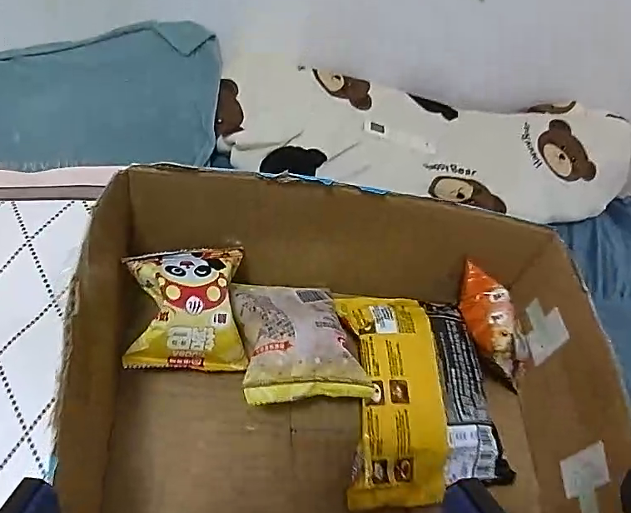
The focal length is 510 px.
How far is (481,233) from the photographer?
35.0 centimetres

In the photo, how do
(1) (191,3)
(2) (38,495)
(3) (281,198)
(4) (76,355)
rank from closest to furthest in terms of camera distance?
(2) (38,495) → (4) (76,355) → (3) (281,198) → (1) (191,3)

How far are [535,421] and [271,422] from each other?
196 mm

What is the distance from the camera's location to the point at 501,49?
3.453ft

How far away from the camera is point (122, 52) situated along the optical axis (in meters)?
0.923

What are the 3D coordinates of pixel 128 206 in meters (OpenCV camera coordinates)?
(-0.111, -0.032, 0.296)

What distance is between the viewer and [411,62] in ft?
3.533

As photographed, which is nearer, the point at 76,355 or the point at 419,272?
the point at 76,355

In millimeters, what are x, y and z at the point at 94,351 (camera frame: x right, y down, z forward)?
(-112, 47, 241)

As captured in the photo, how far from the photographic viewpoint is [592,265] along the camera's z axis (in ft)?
3.278

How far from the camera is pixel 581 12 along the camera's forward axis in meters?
0.954

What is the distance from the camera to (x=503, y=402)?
35.5cm

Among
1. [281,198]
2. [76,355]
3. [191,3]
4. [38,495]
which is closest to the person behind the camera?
[38,495]

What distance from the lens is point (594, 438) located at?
0.925 ft

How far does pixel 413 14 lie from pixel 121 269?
0.921 meters

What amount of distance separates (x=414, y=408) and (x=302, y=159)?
639mm

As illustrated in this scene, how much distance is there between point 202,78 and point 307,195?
70.3 cm

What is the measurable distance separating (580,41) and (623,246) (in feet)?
1.559

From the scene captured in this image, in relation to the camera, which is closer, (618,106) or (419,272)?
(419,272)

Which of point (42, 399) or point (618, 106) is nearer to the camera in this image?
point (42, 399)

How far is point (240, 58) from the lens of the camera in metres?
1.020

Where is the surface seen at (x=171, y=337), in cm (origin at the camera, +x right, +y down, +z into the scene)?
(-8.4, 4.7, 28.9)

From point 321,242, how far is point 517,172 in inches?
31.27
